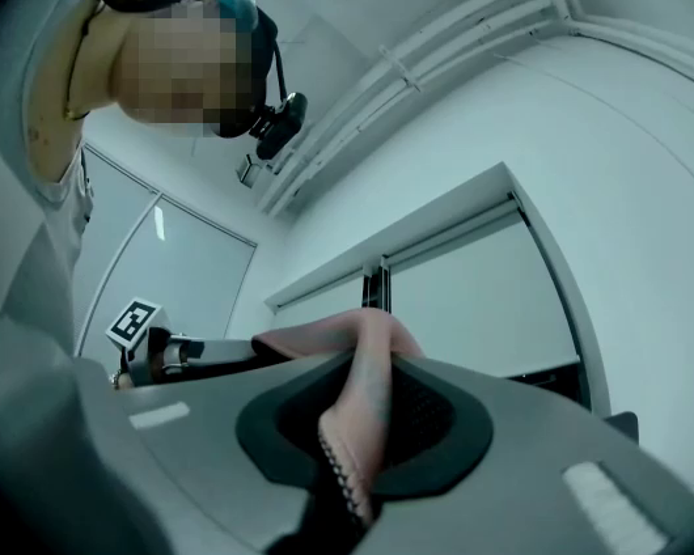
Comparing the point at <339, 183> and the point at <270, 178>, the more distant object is the point at <270, 178>.
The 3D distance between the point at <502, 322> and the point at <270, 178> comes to 2407 mm.
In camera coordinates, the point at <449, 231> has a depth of 775 mm.
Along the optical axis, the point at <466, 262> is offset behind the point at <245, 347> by 504 mm.
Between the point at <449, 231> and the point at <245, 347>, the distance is 849 mm.
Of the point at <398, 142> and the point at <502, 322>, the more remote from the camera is the point at <398, 142>.
